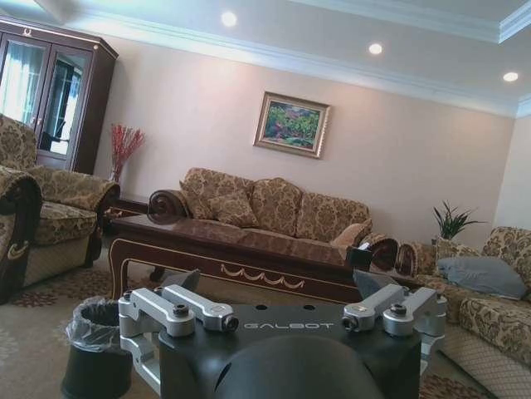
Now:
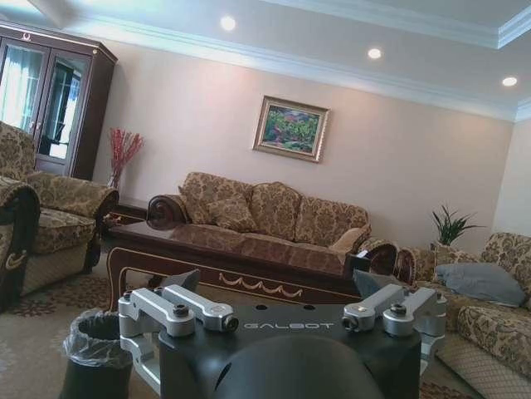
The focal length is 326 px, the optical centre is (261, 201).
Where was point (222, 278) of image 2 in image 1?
[224, 269]
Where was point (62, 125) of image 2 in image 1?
[63, 122]
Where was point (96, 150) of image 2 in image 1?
[97, 146]
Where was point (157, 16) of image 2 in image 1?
[158, 11]
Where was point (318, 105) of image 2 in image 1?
[318, 101]
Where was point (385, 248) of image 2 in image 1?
[386, 242]
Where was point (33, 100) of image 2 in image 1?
[34, 96]
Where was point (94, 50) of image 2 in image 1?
[95, 45]
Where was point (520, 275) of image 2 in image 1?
[522, 268]
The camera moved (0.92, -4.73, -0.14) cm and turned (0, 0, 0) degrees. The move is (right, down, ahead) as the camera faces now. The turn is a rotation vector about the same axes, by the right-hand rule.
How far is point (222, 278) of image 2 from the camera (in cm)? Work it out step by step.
Same point in image 1: (224, 269)
Lens distortion: small
Corrected for the turn = (224, 269) rotated by (0, 0, 0) degrees = (224, 269)
Disparity in y = 269 - 278 = -9 px, too small to triangulate
Depth by eye ≈ 173.9 cm
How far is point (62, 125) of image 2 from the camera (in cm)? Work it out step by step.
Same point in image 1: (63, 122)
Lens distortion: small
Corrected for the turn = (63, 122) rotated by (0, 0, 0) degrees = (63, 122)
Disparity in y = 122 - 125 = -3 px, too small to triangulate
Depth by eye ≈ 349.3 cm
